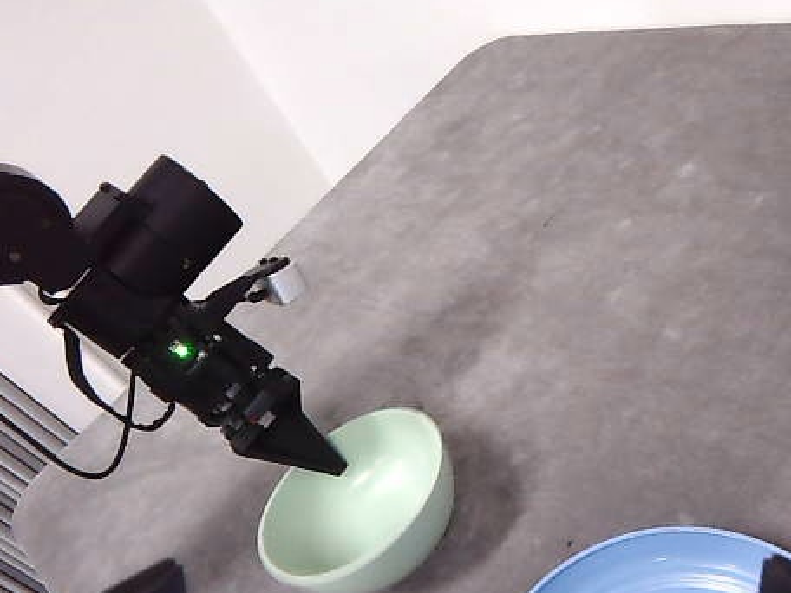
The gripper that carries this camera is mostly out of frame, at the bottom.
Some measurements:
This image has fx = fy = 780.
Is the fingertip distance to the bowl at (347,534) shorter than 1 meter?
Yes
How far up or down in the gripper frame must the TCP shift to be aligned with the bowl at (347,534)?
21.0 cm down
